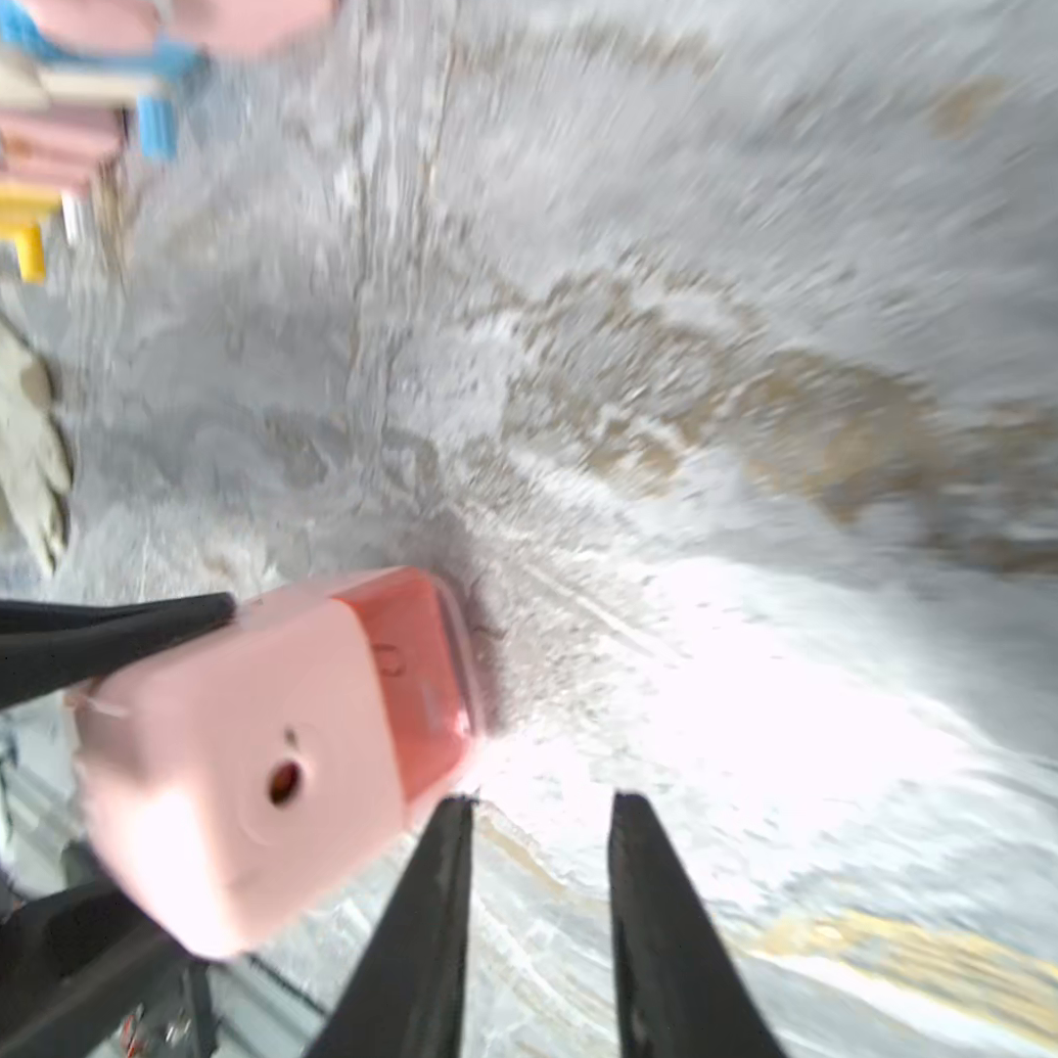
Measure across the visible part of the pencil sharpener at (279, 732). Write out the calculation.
Real size: about 5.8 cm
Edges: (226, 626), (352, 876)
Size in the image = sqrt((352 - 226)^2 + (876 - 626)^2) = 280 px
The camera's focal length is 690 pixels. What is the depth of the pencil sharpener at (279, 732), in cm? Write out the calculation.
Depth = focal length * real size / size in the image = 690 * 5.8 / 280 = 14.3 cm
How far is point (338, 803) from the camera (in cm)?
15.2
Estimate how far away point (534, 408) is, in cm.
16.9
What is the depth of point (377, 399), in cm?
20.9
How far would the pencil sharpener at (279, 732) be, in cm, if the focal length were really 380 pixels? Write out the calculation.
Depth = focal length * real size / size in the image = 380 * 5.8 / 280 = 7.9 cm
